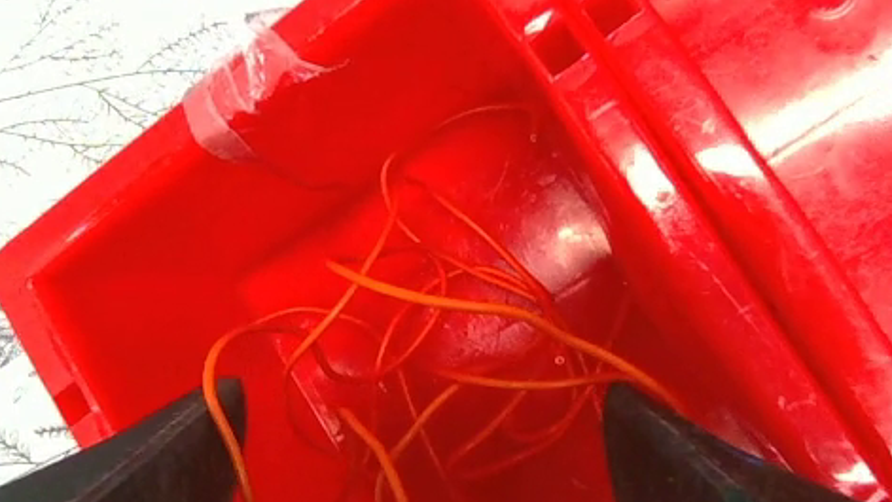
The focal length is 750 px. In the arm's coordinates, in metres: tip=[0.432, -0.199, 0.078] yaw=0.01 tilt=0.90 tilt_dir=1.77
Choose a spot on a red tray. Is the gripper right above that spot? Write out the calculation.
Red tray: at (767, 76)
Going straight down, the gripper lands at: (470, 378)
Error right in the picture ≈ 0.074 m
Error up in the picture ≈ 0.074 m
Picture right, in the arm's axes = (cos(yaw), sin(yaw)) = (cos(0.01), sin(0.01)) = (1.000, 0.010)
Picture up, in the arm's axes = (-sin(yaw), cos(yaw)) = (-0.010, 1.000)
Move = error right × picture right + error up × picture up = 0.074 × (1.000, 0.010) + 0.074 × (-0.010, 1.000) = (0.073, 0.075) m
Target = tip + move = (0.432, -0.199) + (0.073, 0.075) = (0.505, -0.124) m
Distance to move = √(0.073² + 0.075²) = 0.105 m
Lined up (within 0.02 m)? 0.105 ≥ 0.02, so no
